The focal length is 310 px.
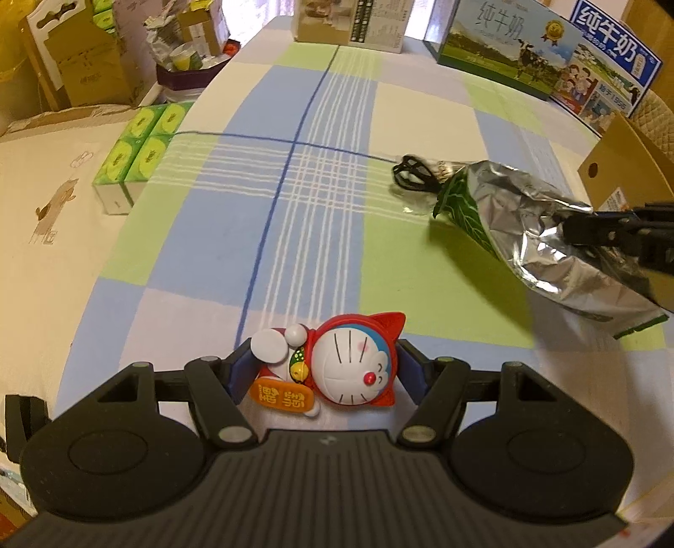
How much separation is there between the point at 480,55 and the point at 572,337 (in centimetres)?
48.3

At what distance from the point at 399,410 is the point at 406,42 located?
61.6 cm

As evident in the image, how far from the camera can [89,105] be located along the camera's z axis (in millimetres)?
674

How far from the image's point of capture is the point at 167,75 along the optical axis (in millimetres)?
752

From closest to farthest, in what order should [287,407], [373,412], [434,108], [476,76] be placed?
[287,407] → [373,412] → [434,108] → [476,76]

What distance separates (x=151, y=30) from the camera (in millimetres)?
586

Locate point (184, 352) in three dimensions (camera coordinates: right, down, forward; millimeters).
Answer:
(-89, 51, 174)

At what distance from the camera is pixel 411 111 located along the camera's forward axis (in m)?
0.342

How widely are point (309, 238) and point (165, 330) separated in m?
0.120

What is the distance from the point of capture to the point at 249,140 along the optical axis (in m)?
0.276

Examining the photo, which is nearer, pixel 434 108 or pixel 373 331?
pixel 373 331

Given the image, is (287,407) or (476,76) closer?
(287,407)

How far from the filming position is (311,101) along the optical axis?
322 millimetres

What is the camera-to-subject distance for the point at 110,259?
7.69 inches

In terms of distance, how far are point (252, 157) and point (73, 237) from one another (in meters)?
0.509

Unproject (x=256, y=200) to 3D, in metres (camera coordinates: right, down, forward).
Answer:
(-0.058, -0.054, 0.241)

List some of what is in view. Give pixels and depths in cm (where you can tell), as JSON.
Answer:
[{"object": "cardboard box", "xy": [624, 165]}, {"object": "checked tablecloth", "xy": [295, 219], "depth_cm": 23.6}, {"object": "foil bag", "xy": [544, 228], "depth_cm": 16.8}]

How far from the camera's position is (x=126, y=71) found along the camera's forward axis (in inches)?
24.99
